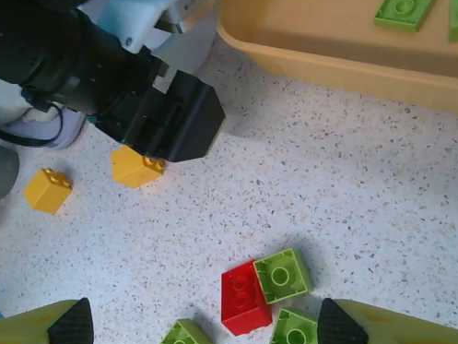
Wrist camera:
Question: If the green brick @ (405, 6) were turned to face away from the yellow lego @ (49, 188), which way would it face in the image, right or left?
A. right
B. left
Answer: A.

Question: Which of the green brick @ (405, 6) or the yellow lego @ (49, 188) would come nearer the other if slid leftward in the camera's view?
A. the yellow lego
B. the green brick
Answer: B.

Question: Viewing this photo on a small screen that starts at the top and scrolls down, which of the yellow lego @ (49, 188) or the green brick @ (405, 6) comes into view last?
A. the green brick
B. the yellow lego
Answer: B.

